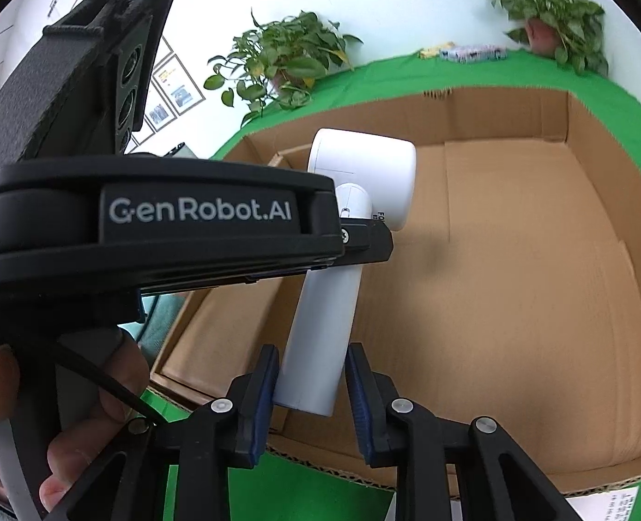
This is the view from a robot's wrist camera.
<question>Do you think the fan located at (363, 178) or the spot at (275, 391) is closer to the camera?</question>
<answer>spot at (275, 391)</answer>
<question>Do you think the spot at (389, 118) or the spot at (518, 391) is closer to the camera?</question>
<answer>spot at (518, 391)</answer>
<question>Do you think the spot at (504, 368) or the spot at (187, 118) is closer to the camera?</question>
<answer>spot at (504, 368)</answer>
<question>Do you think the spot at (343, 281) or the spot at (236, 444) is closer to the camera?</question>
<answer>spot at (236, 444)</answer>
